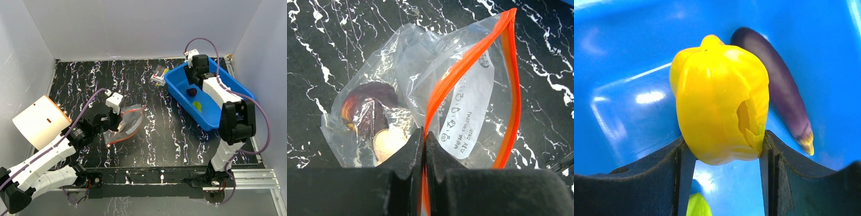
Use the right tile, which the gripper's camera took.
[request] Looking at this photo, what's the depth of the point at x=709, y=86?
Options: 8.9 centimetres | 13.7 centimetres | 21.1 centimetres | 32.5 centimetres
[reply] 8.9 centimetres
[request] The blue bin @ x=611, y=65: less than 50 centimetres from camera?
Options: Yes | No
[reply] Yes
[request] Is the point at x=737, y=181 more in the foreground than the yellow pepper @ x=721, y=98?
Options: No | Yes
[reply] No
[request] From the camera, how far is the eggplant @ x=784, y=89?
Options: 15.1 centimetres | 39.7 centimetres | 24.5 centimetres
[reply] 24.5 centimetres
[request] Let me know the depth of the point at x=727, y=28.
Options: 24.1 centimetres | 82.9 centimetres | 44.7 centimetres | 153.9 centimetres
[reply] 24.1 centimetres
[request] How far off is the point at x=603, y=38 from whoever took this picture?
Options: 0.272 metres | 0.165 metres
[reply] 0.165 metres
